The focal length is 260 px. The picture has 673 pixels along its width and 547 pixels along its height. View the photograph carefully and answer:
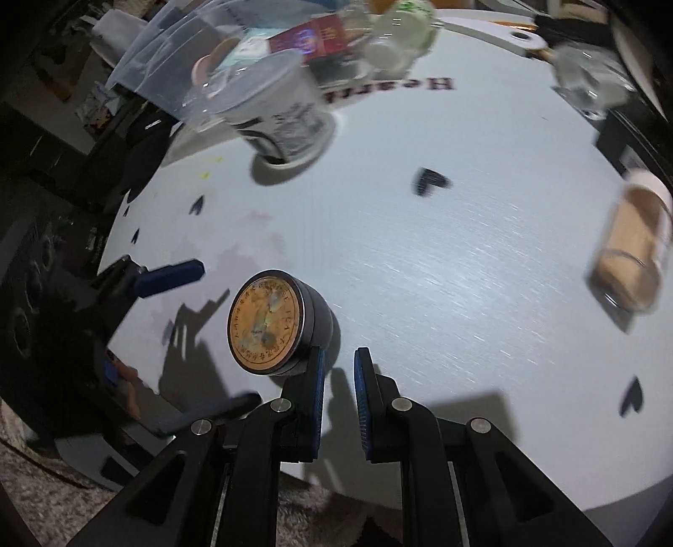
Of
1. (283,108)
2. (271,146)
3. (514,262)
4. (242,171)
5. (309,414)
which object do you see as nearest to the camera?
(309,414)

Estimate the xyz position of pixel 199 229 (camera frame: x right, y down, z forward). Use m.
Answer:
(-0.155, -0.066, 0.252)

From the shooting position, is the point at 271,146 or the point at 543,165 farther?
the point at 271,146

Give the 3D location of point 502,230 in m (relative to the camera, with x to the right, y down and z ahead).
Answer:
(0.102, -0.037, 0.136)

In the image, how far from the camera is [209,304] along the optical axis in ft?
0.701

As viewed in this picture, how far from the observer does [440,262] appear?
14.8 cm

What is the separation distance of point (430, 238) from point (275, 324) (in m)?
0.105

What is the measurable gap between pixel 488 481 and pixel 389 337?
10.8 cm

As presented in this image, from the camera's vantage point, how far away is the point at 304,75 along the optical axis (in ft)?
0.477

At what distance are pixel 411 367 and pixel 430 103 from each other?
0.732 feet

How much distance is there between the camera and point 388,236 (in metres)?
0.165

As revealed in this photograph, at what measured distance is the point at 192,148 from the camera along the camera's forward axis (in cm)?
33.8

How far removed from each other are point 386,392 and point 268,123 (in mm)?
202

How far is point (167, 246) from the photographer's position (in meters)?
0.276

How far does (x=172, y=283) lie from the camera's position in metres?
0.153

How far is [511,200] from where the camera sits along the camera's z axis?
0.138 m

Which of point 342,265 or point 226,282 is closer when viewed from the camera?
point 342,265

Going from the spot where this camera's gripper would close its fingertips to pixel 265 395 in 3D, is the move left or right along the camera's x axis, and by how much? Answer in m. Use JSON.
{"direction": "left", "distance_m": 0.053}

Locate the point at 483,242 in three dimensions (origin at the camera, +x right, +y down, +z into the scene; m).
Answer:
(0.089, -0.029, 0.140)

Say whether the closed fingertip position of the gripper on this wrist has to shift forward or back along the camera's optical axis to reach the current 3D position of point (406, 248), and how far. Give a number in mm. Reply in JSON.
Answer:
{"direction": "forward", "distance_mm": 29}

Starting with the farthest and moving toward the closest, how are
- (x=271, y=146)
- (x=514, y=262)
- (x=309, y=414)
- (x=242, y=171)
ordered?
(x=242, y=171) → (x=271, y=146) → (x=514, y=262) → (x=309, y=414)

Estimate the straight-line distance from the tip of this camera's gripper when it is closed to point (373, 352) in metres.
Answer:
0.028

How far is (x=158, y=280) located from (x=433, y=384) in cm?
18.5

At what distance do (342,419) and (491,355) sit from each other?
3.76 inches

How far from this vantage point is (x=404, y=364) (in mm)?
141

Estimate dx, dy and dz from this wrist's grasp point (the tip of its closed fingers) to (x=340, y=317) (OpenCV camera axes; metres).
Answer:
(0.000, -0.019, 0.034)

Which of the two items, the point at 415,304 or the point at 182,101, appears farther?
the point at 182,101
